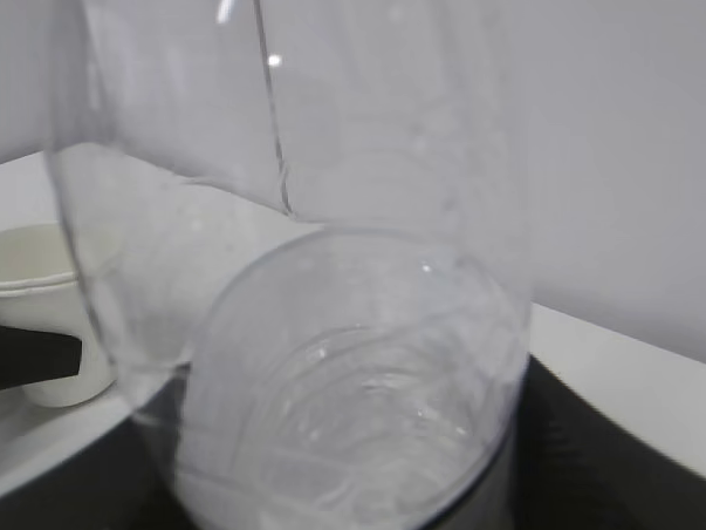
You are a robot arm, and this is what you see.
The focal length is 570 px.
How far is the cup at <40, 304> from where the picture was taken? 310 millimeters
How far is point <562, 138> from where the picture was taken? 334 millimeters
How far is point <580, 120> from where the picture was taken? 322 millimeters
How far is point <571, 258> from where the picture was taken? 368 millimeters
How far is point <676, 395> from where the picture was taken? 315 millimeters
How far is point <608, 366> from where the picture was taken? 339 millimeters
